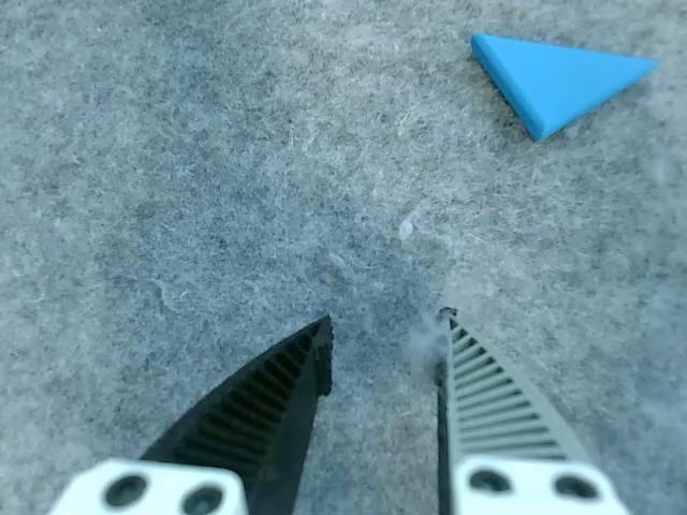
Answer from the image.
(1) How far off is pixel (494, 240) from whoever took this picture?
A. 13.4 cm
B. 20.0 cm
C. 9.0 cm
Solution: A
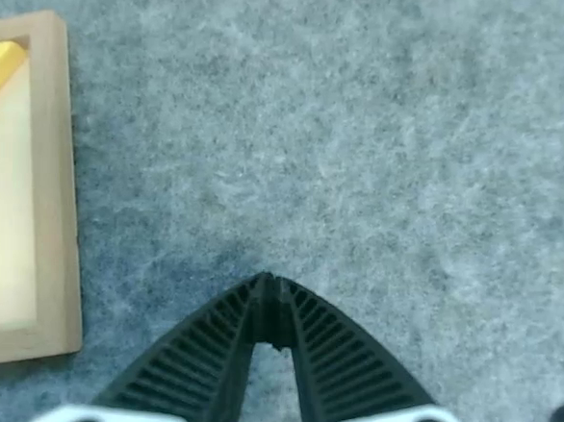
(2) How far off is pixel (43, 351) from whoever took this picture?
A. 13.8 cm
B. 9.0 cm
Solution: A
